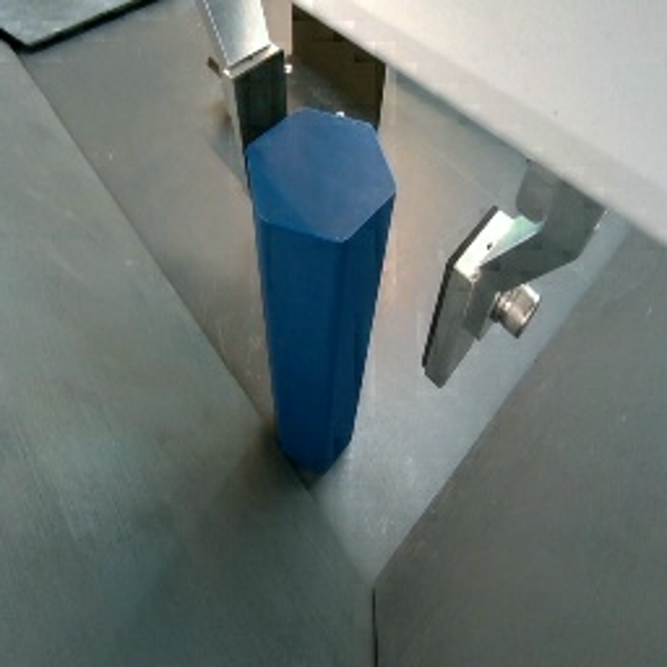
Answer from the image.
Q: From this vantage point, how far off is the point at (605, 483)? Roughly is fine.
A: It's about 7 inches away.
Q: Along the viewing direction, how far away is the point at (162, 74)? Roughly is fine.
A: About 16 inches from the camera.
Q: Please tell me the depth of the point at (501, 397) as seen from the camera. Roughly is fine.
A: Somewhere near 11 inches.
Q: What's farther from the viewpoint: the point at (199, 459) or the point at (233, 35)?
A: the point at (199, 459)
Q: Measure the straight-line distance from the point at (233, 35) to the point at (501, 397). Roughly is fine.
A: It's about 9 inches.
Q: what is distance of the point at (233, 532) to the camera
Roughly is fine.
A: I'd say 7 inches.
Q: From the point at (233, 532), how far is the point at (32, 50)? Roughly is fine.
A: Looks like 18 inches.
Q: Tell me the distance between the camera and the point at (32, 50). Roughly is fine.
A: Estimated at 16 inches.
